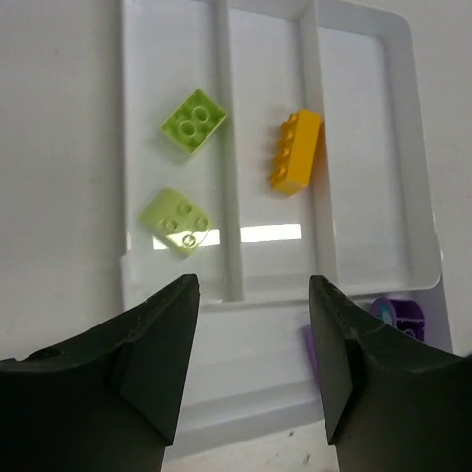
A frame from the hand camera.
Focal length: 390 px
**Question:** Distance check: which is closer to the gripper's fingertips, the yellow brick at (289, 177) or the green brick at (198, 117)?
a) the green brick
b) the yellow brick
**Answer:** b) the yellow brick

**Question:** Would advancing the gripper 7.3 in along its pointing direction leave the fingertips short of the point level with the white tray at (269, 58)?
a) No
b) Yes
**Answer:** b) Yes

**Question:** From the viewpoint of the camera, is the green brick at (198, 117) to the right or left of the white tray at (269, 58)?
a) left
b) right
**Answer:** a) left

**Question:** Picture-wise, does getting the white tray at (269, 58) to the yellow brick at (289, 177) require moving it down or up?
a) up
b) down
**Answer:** b) down

